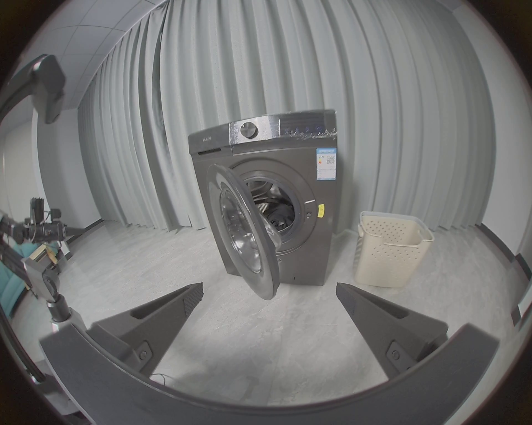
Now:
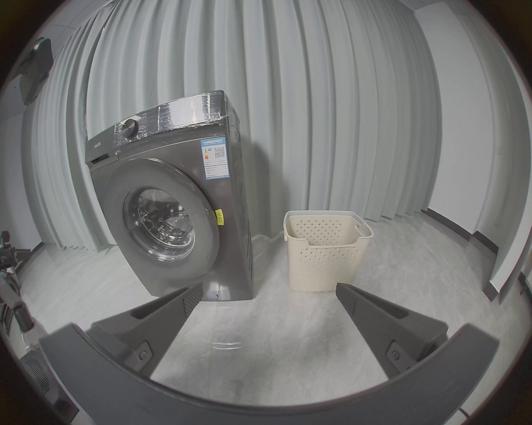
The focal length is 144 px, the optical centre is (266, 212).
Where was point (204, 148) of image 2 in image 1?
[318, 155]
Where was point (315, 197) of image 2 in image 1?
[381, 200]
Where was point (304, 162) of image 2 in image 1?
[374, 166]
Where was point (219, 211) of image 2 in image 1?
[321, 205]
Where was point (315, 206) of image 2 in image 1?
[381, 209]
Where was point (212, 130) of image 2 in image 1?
[326, 142]
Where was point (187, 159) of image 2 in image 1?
[303, 162]
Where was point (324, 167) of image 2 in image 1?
[391, 172]
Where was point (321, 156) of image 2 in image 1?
[389, 162]
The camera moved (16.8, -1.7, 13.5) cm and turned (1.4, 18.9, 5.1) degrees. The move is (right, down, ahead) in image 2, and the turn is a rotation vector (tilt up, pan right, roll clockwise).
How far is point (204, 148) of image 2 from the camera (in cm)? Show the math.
In image 1: (318, 155)
Lens distortion: too large to triangulate
Depth by eye: about 34.6 cm
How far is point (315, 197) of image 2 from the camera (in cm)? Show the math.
In image 1: (381, 200)
Lens distortion: too large to triangulate
Depth by eye: about 105.4 cm
